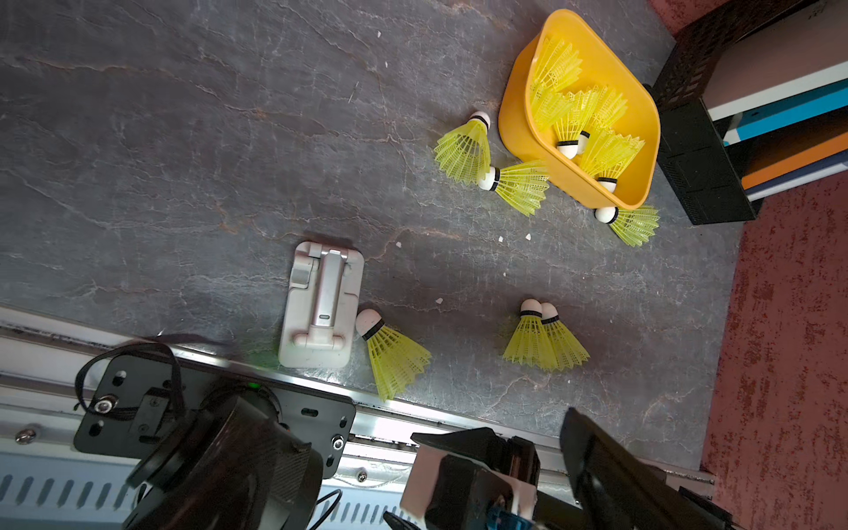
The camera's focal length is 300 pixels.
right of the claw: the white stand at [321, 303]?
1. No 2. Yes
1.

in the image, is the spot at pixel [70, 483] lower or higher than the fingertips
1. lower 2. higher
1.

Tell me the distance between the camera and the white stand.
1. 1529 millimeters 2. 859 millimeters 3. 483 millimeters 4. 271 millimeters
4.

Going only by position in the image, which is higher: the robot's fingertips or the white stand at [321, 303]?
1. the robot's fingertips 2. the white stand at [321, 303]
2.

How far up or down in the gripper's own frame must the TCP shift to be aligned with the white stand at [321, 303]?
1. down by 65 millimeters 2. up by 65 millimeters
1.

